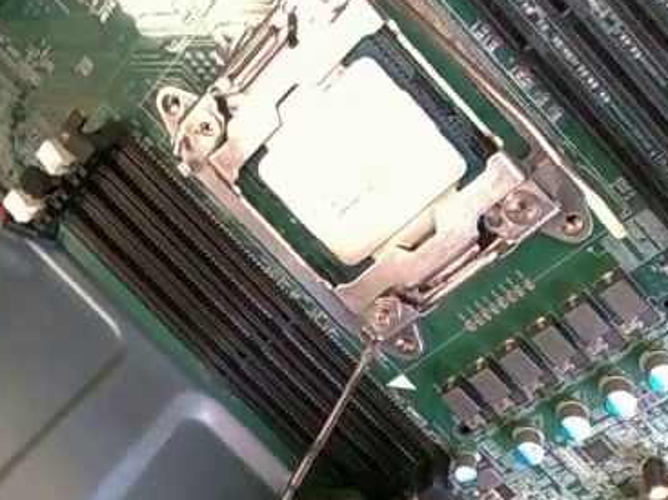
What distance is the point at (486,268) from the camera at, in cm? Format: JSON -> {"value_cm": 19.2}
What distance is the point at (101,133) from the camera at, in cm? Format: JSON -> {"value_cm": 19.5}
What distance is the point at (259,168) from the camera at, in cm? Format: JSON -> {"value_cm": 19.6}
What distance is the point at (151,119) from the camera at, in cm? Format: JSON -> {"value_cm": 20.3}
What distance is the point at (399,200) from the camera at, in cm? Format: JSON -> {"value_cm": 18.6}
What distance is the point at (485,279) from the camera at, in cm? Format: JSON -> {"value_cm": 19.6}
